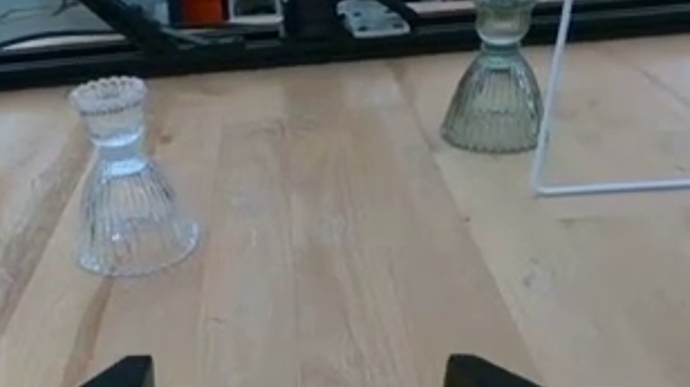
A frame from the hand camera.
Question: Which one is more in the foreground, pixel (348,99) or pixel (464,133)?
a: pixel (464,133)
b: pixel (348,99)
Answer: a: pixel (464,133)

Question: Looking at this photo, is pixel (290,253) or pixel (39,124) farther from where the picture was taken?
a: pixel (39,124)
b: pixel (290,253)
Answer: a: pixel (39,124)

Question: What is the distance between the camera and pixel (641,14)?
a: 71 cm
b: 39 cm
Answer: a: 71 cm

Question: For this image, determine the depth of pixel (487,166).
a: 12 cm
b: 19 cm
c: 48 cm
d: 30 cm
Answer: c: 48 cm

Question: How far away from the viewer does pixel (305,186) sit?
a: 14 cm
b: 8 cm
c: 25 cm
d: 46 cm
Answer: d: 46 cm

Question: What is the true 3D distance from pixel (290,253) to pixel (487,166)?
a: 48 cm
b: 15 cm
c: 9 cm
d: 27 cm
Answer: b: 15 cm

